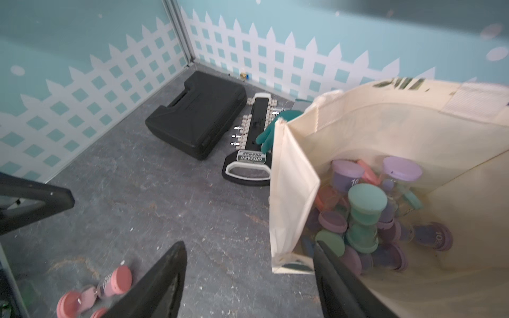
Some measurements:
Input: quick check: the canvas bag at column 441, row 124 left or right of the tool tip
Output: right
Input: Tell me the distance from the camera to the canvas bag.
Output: roughly 21 centimeters
